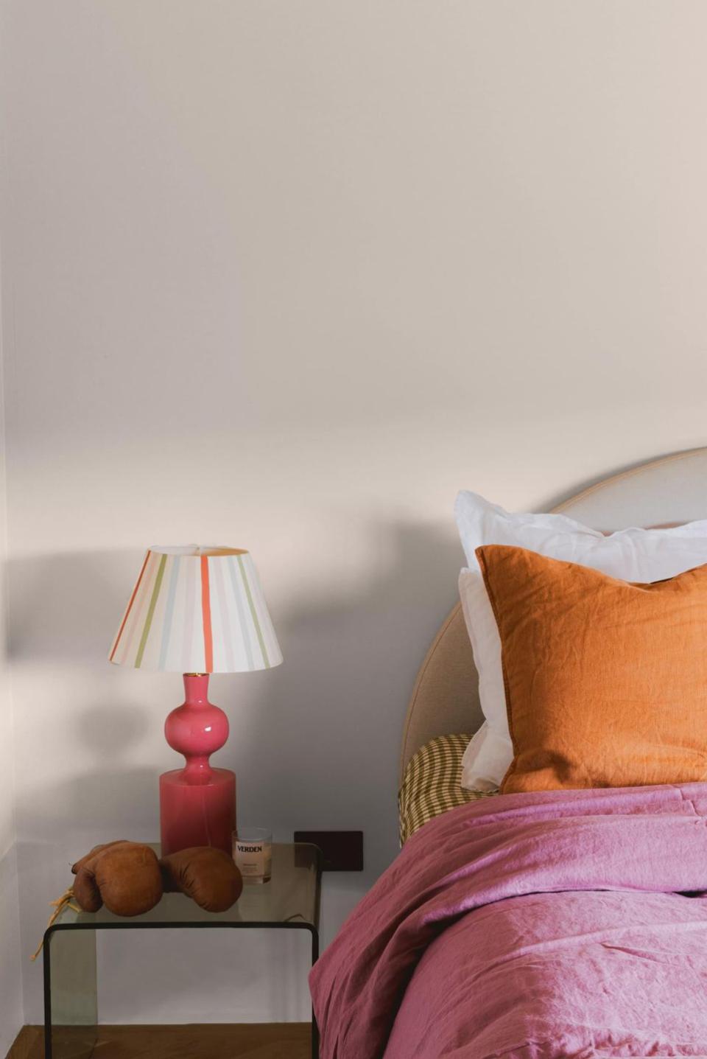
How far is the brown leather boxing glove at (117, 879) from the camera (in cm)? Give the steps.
Edge pixels: (72, 884), (164, 884)
Physical size ≈ 16.1 cm
Size in the image = 164 - 72 = 92 px
Focal length ≈ 970 px
Distance from the camera = focal length * physical size / size in the image = 970 * 16.1 / 92 = 169.8 cm
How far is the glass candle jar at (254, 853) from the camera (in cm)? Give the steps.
Edge pixels: (252, 829), (252, 883)
Physical size ≈ 10.0 cm
Size in the image = 883 - 829 = 54 px
Distance from the camera = focal length * physical size / size in the image = 970 * 10.0 / 54 = 179.6 cm
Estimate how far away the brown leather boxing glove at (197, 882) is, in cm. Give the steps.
Edge pixels: (162, 879), (242, 879)
Physical size ≈ 14.0 cm
Size in the image = 242 - 162 = 80 px
Distance from the camera = focal length * physical size / size in the image = 970 * 14.0 / 80 = 169.8 cm
